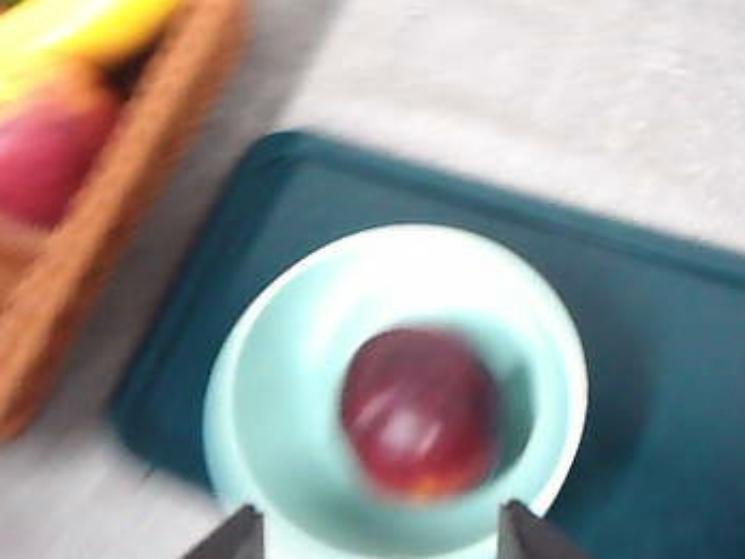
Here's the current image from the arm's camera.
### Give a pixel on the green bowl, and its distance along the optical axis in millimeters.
x=296, y=523, 313mm

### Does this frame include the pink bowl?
no

